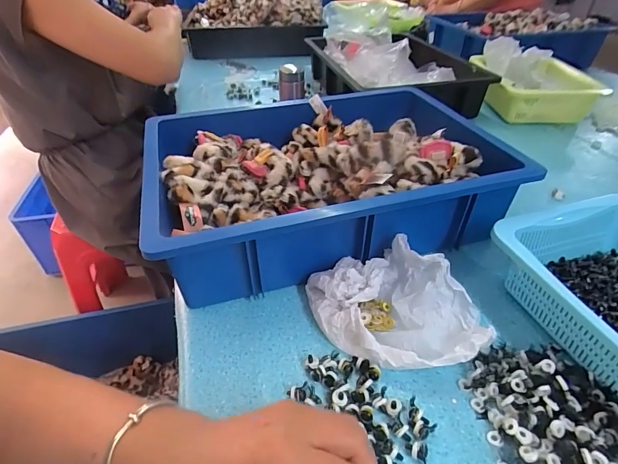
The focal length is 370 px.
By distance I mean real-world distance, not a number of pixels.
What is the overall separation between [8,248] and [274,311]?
5.492 feet

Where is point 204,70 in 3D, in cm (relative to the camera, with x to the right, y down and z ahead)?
(-29.9, -46.2, 106.0)

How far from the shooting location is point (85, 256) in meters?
0.948

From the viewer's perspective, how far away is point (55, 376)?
0.291 m

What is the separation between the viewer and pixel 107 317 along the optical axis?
97.2 centimetres

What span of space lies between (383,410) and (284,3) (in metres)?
1.227

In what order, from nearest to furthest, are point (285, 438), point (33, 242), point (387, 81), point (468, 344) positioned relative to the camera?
point (285, 438), point (468, 344), point (387, 81), point (33, 242)

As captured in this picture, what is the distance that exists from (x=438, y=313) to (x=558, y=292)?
111 mm

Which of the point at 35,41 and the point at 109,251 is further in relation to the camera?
the point at 109,251

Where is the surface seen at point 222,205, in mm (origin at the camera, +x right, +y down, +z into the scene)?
(-103, -31, 440)

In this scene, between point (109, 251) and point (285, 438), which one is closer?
point (285, 438)

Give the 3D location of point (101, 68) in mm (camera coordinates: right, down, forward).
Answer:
(-370, -292, 660)

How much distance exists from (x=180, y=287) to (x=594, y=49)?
59.53 inches

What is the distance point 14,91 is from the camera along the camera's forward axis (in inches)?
26.79

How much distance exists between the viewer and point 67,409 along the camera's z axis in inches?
10.62

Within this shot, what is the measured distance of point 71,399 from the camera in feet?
0.904

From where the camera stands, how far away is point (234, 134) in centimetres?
56.6

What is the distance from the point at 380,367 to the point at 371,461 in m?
0.116

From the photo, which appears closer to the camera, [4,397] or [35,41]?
[4,397]

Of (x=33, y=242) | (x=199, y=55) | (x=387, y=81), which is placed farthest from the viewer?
(x=33, y=242)

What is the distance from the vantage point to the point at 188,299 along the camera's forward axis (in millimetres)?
409

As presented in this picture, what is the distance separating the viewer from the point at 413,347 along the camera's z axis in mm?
362

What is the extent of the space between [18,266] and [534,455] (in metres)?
1.855
